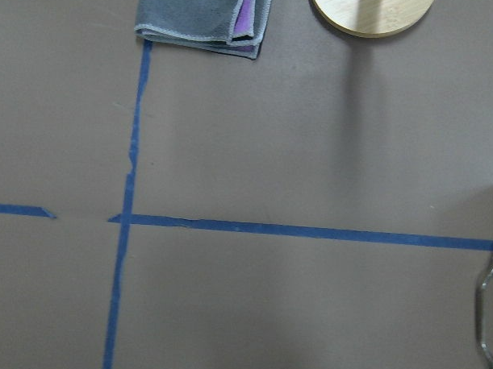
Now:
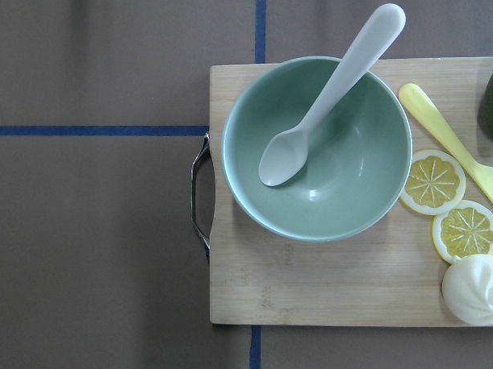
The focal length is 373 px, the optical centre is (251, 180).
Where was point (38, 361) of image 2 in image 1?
out of view
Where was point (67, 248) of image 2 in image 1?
[337, 362]
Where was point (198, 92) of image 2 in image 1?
[482, 203]
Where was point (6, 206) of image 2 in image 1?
[269, 311]
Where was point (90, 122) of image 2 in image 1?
[363, 227]
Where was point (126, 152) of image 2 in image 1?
[403, 262]
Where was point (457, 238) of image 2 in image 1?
out of view
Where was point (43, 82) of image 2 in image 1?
[312, 181]
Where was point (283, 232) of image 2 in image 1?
out of view
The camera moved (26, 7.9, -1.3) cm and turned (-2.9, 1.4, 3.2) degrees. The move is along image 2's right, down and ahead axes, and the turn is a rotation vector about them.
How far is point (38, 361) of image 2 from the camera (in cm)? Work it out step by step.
Match in image 1: out of view, so can't triangulate
Depth by eye ≈ 36.1 cm
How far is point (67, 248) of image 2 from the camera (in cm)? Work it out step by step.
Match in image 1: (337, 362)
Lens distortion: small
Without the rotation = (337, 362) rotated by (2.9, -1.4, -3.2) degrees = (335, 334)
Parallax in x = 335 − 67 = 268 px
Pixels from centre = 335 − 251 = 84 px
Depth = (focal length × move right − pixels from centre × move ahead) ÷ parallax = (373 × 26 − 84 × (-1.3)) ÷ 268 = (9698 − (-109.2)) ÷ 268 = 9807.2 ÷ 268 = 36.6 cm
